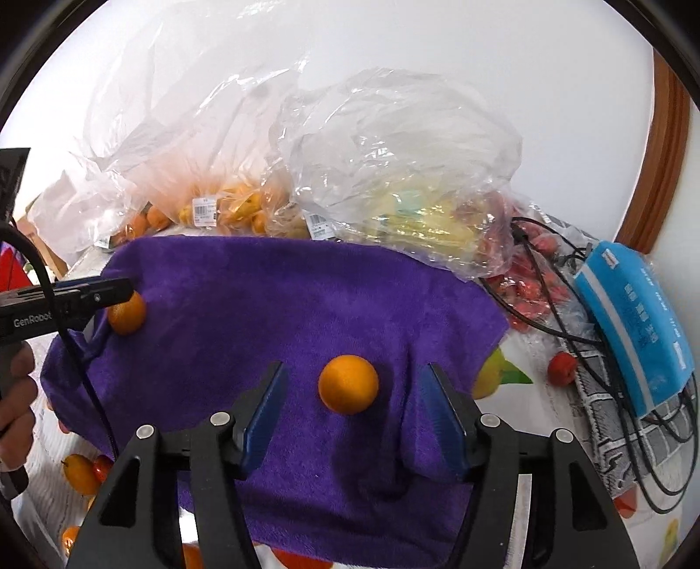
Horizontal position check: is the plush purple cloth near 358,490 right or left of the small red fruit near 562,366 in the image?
Left.

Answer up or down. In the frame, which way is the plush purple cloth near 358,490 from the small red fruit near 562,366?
Down.

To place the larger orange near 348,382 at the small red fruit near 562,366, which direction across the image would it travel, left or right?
Right.

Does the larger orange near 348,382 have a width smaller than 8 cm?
Yes.

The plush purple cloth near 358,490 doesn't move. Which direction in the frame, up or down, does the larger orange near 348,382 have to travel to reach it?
Down.

